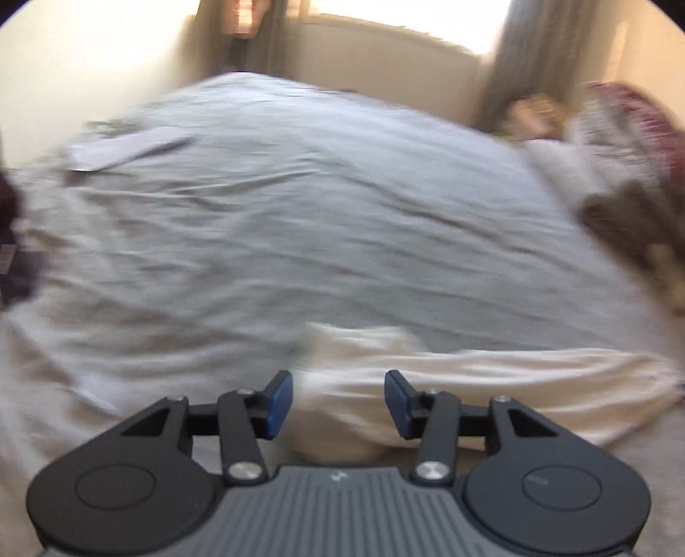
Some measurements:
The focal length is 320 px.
In terms of distance to the camera, which is greater: the spot at <341, 282> or the spot at <329, 474>? the spot at <341, 282>
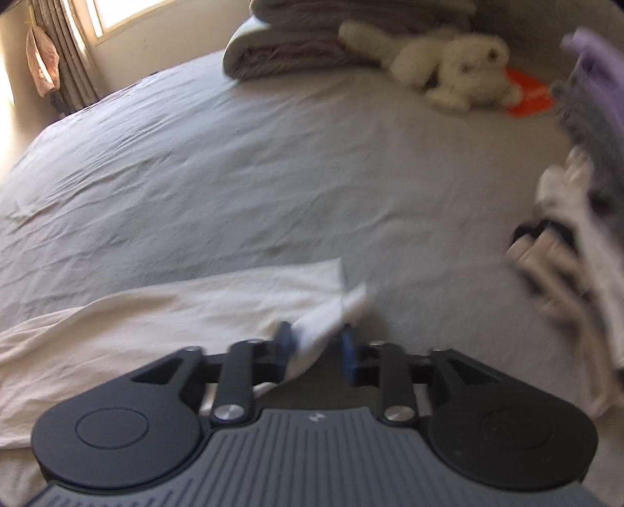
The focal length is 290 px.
In terms of distance to the camera, which is greater: the spot at <240, 248> or the spot at <305, 307>? the spot at <240, 248>
